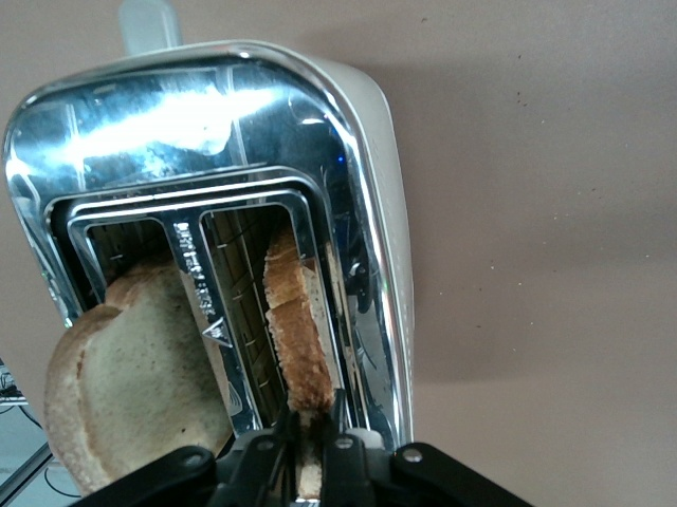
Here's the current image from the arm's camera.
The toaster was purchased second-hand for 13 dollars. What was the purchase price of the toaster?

The toaster was purchased for 13 dollars.

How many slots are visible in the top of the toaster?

There are two slots.

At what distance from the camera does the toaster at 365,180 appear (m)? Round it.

Around 0.14 m.

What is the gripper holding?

A slice of bread.

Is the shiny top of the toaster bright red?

No, it is silver.

